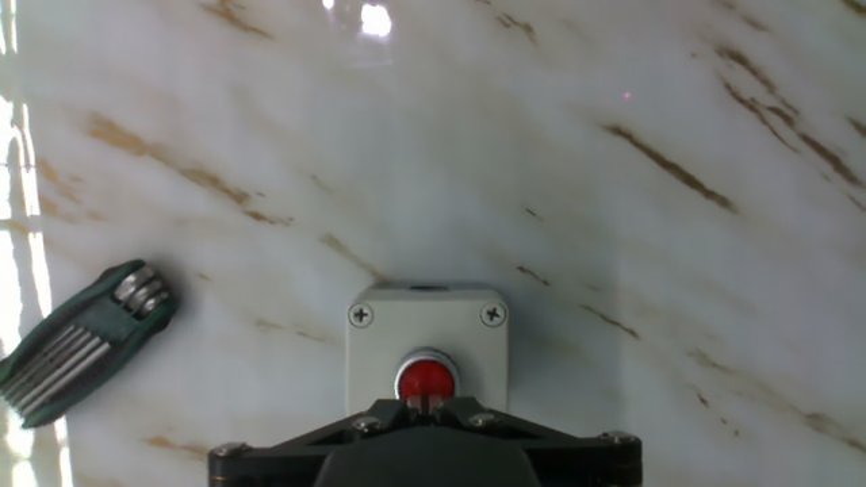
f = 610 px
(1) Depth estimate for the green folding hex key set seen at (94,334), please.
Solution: Approximately 33.6 centimetres.
